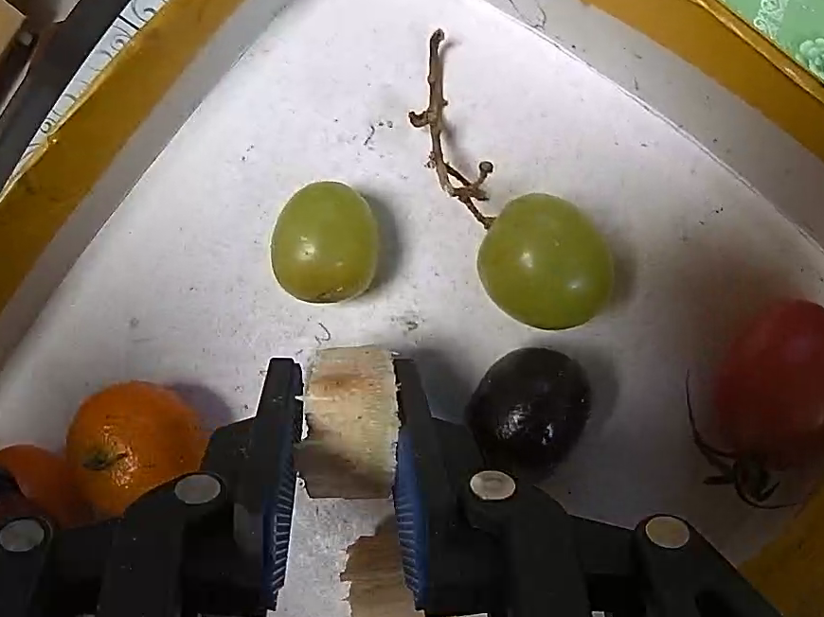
If the image is revealed gradually from the bottom up, which of the bare grape stem seen at (x=461, y=188) or the dark round fruit seen at (x=529, y=406) appears first?
A: the dark round fruit
B: the bare grape stem
A
If the photo were a map with north at the top, would the bare grape stem seen at (x=461, y=188) be south of the red tomato seen at (x=787, y=372)?
A: no
B: yes
A
If this image were projected onto a see-through screen, is the red tomato seen at (x=787, y=372) on the left or right for viewers on the projector's side?
A: left
B: right
B
Sliding the red tomato seen at (x=787, y=372) straight sideways out of the frame, which way is the shorter trip, left or right?
A: right
B: left
A
From the camera's view, would pushing the pale fruit chunk seen at (x=346, y=458) on its right side make it slide toward the dark round fruit seen at (x=529, y=406)?
A: yes
B: no
B
